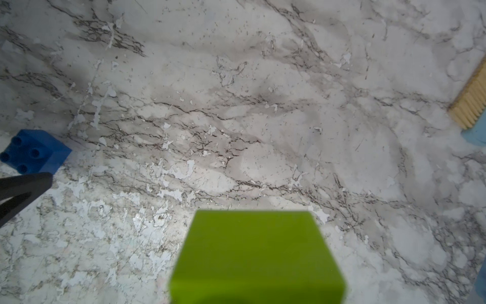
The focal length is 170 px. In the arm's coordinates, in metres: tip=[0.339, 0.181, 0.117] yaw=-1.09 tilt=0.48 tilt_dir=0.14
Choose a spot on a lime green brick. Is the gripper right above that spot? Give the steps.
Lime green brick: pixel (286, 258)
Spot straight below the gripper: (229, 196)
Gap right in the image ≈ 0.004 m
Gap up in the image ≈ 0.022 m (measured in the arm's xy plane; from this camera angle, the point appears below the landing spot)
Image right, in the arm's axes = (cos(yaw), sin(yaw)) = (cos(-1.09), sin(-1.09)) = (0.462, -0.887)
Image up, in the arm's axes = (-sin(yaw), cos(yaw)) = (0.887, 0.462)
Move = gap right * image right + gap up * image up = 0.004 * (0.462, -0.887) + 0.022 * (0.887, 0.462) = (0.021, 0.007) m
Goal = tip + move = (0.339, 0.181) + (0.021, 0.007) = (0.360, 0.188) m
Length of the move = sqrt(0.021^2 + 0.007^2) = 0.022 m
Lined up (within 0.02 m)? 0.022 >= 0.02, so no
